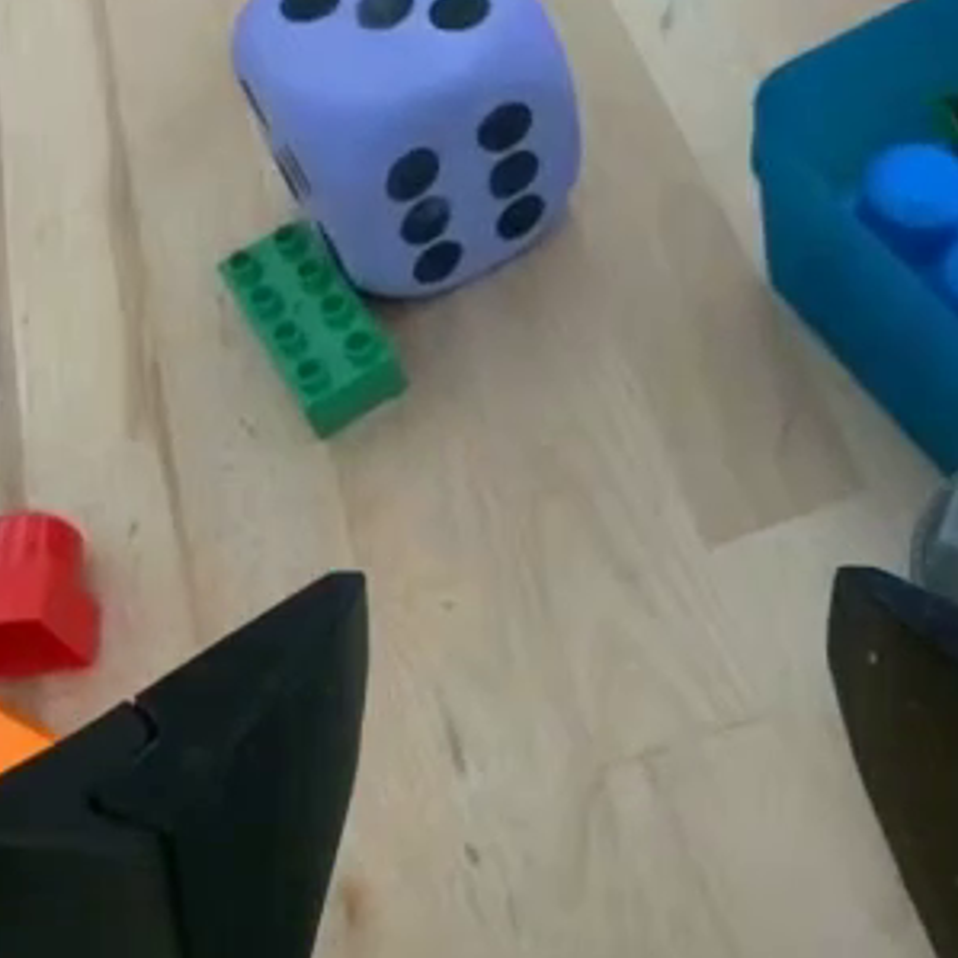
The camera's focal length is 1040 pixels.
To fit around the small green plastic brick at column 315, row 328, the fingers should spread 3 cm.
Measured end to end, the small green plastic brick at column 315, row 328 is approximately 6 cm.
The z-distance from the camera to the small green plastic brick at column 315, row 328 is 30 cm.
The depth at the die at column 402, row 62 is 27 cm.
